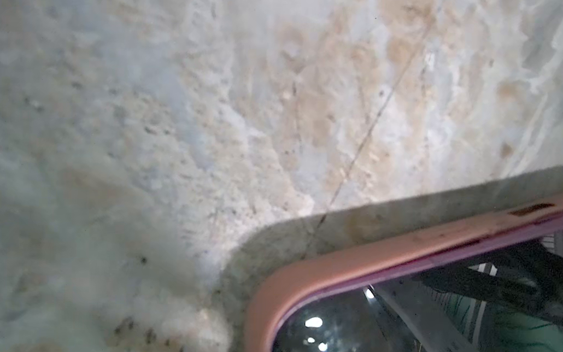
Check which of the pink phone case at (409, 244) and the point at (124, 214) is farther from the camera. Tell me briefly. Farther: the pink phone case at (409, 244)
Check which of the point at (446, 70) and the point at (48, 204) is farther from the camera. Tell me briefly. Farther: the point at (446, 70)
Can you estimate how far the pink phone case at (409, 244) is from the point at (227, 141)? A rough figure will do. Tell me briefly. Best guess: 53 mm.
